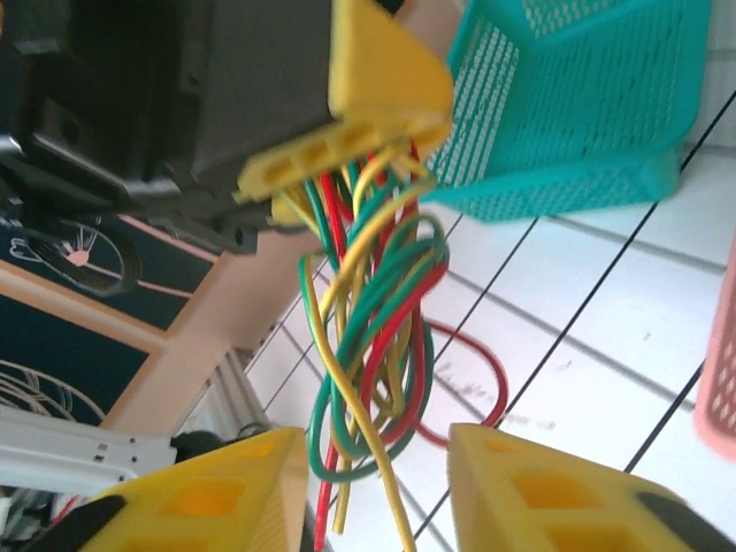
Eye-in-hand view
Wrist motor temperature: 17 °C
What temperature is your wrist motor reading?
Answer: 17 °C
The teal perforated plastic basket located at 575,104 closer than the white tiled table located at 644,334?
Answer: No
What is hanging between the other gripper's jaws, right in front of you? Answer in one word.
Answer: Wires
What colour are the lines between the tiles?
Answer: Black and grey
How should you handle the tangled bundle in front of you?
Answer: Grip it gently and move slowly so the strands don't snag or pull tighter.
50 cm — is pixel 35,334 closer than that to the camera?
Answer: No
